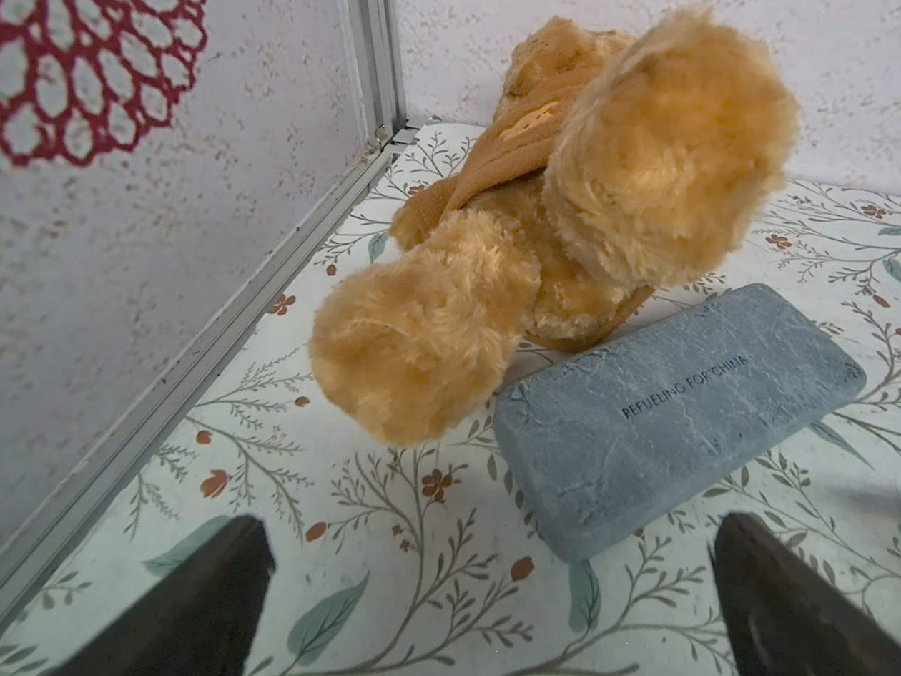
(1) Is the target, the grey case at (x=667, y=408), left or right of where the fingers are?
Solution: right
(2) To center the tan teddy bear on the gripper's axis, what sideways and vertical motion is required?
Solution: 1.2 in to the right, then 2.1 in up
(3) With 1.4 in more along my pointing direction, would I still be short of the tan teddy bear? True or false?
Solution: true
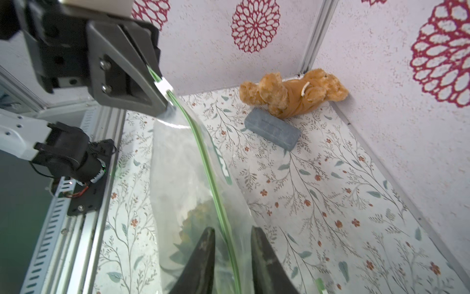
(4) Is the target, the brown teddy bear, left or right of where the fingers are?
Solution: right
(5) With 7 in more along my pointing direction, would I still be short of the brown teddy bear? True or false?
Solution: true
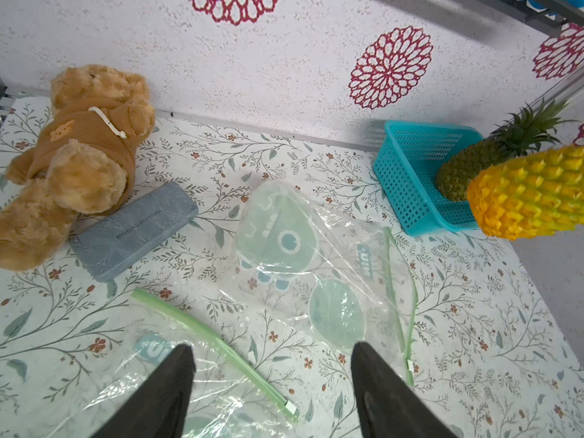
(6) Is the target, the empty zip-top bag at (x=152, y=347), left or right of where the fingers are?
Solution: left
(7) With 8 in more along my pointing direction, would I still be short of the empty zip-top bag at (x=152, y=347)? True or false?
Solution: false
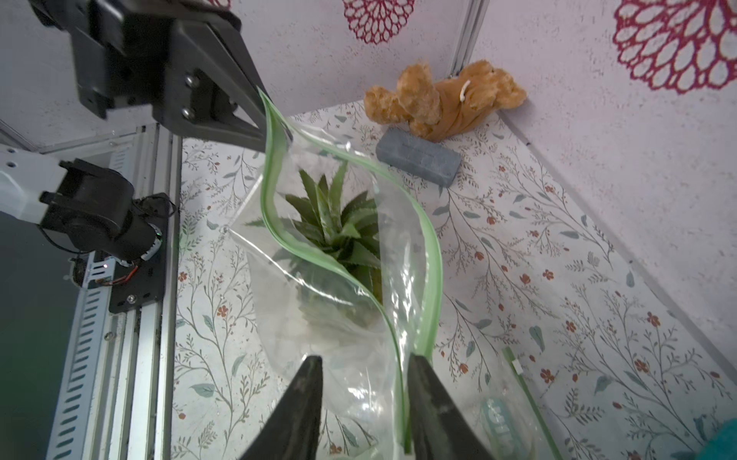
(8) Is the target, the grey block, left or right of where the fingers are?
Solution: right
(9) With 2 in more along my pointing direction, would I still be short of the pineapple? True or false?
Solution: true
